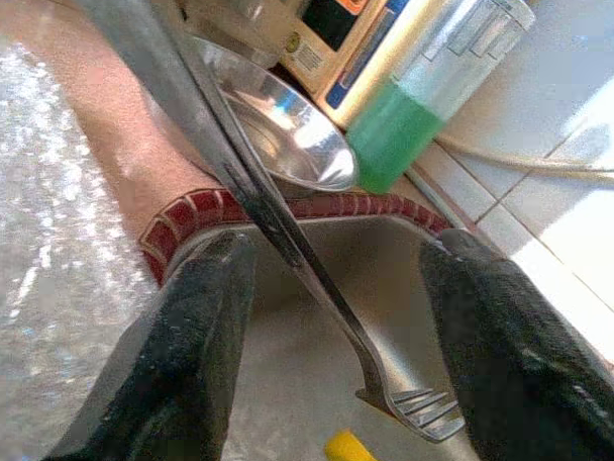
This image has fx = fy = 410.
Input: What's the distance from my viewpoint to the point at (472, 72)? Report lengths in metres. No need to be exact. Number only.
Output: 0.28
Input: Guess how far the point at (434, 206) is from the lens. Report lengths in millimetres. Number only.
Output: 420
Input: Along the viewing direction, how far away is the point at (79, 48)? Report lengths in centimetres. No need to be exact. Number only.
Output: 24
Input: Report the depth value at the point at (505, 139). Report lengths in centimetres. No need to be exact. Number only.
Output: 43
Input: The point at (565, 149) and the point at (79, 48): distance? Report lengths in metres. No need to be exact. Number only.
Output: 0.42
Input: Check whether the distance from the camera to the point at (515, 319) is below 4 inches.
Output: yes
